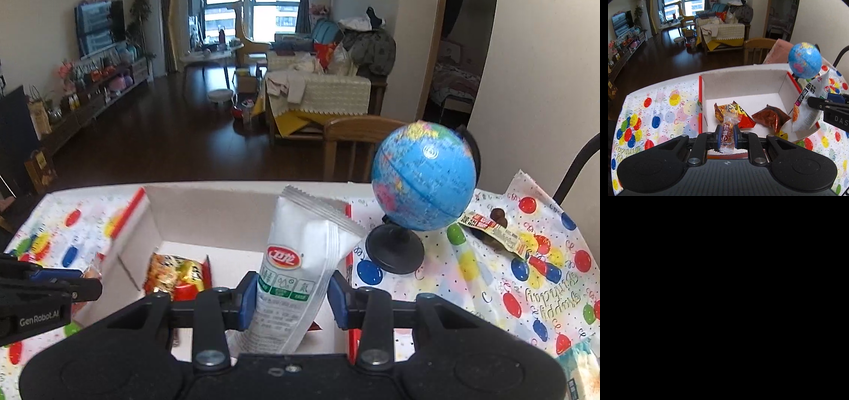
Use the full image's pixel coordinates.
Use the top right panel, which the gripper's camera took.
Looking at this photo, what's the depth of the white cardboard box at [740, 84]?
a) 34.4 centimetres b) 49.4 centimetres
a

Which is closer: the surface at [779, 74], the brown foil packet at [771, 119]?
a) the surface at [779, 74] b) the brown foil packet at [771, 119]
b

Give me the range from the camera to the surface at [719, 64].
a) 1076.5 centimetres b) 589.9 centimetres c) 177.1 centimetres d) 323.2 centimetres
c

